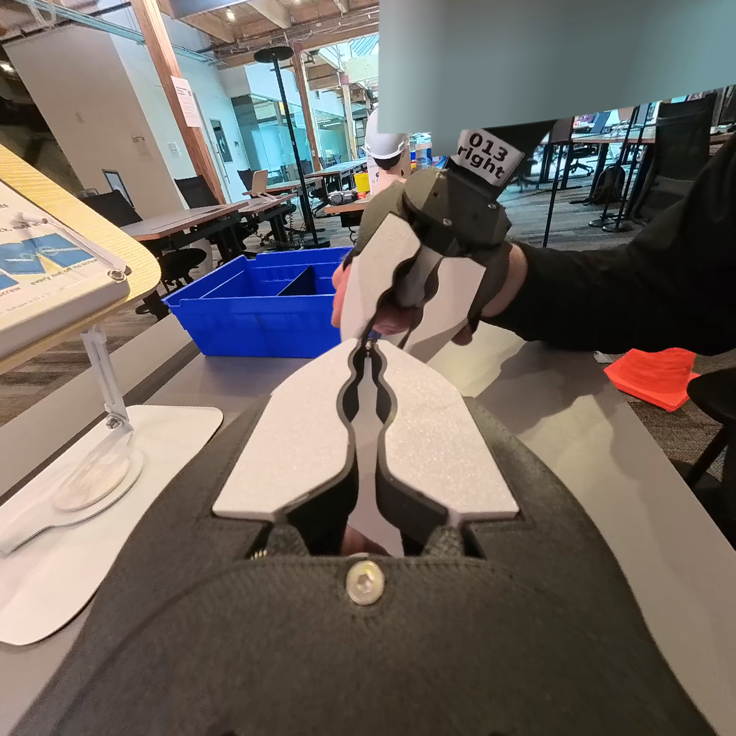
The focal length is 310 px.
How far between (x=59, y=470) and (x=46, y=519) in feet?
0.238

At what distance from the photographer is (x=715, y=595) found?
180mm

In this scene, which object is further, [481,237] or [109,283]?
[109,283]

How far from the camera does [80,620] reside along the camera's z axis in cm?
21.4

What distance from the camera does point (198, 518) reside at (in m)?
0.062

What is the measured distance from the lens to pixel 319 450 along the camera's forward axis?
0.250ft

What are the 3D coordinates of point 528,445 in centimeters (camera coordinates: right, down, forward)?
(14.6, 7.1, 28.2)

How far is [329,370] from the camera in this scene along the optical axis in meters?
0.105

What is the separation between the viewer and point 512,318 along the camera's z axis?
33.2cm

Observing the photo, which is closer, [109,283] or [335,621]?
[335,621]

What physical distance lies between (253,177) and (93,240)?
140.55 inches

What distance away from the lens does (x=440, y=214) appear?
0.619 ft

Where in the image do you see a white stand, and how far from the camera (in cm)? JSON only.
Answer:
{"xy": [107, 446], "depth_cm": 34.2}

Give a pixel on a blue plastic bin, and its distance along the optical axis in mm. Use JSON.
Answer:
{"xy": [258, 314], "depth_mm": 412}

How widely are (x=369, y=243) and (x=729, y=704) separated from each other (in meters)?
0.289

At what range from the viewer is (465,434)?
0.081 m

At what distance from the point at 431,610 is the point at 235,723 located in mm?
28

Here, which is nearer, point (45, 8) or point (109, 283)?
point (109, 283)

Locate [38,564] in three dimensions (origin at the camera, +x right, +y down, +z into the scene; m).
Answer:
(-0.263, 0.157, 0.246)
